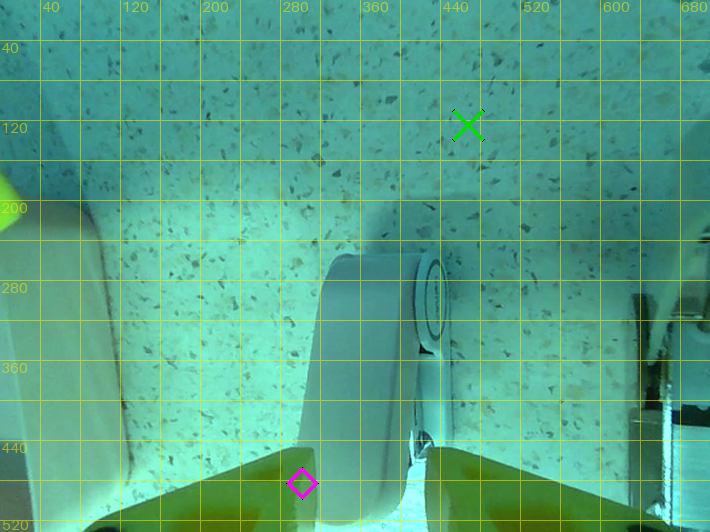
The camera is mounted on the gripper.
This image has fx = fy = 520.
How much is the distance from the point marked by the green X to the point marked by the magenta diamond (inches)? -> The real-world distance between the point marked by the green X and the point marked by the magenta diamond is approximately 4.1 inches.
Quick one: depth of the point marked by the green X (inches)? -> From the lens, the point marked by the green X is about 5.6 inches away.
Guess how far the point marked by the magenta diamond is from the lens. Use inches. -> In camera coordinates, the point marked by the magenta diamond has a depth of 3.0 inches.
